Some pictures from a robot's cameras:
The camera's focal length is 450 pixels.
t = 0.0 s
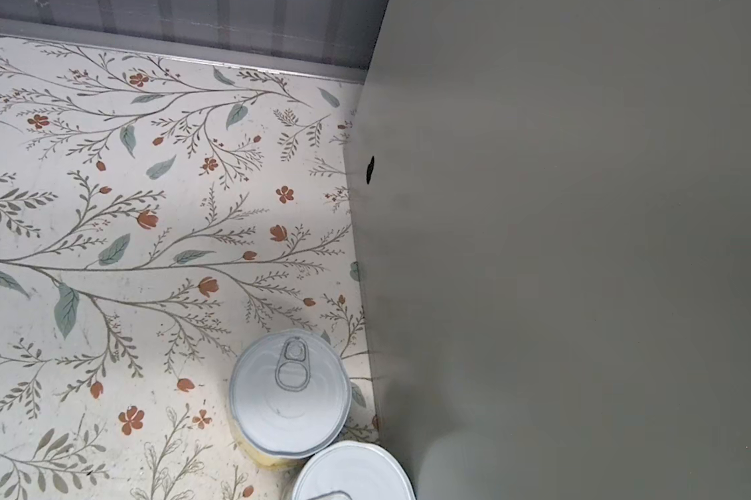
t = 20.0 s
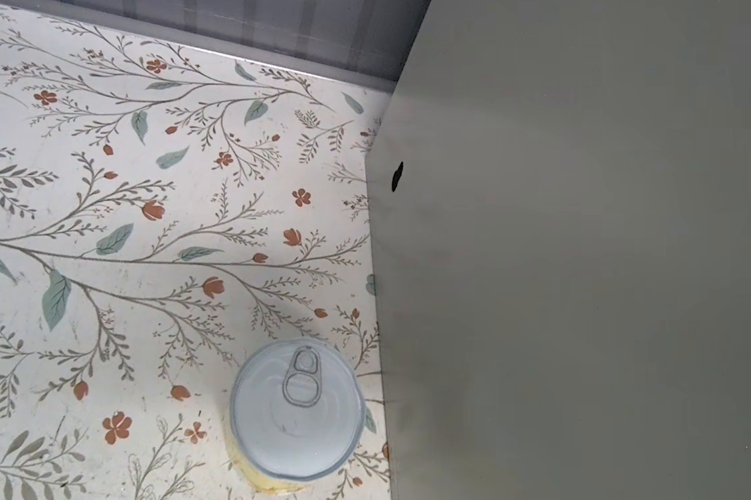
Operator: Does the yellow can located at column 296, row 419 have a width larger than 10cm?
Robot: no
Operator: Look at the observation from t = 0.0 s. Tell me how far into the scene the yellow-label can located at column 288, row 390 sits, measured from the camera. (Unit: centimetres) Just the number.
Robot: 27.4
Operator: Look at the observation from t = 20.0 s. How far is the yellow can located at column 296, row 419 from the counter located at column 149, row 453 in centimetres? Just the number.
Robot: 10.0
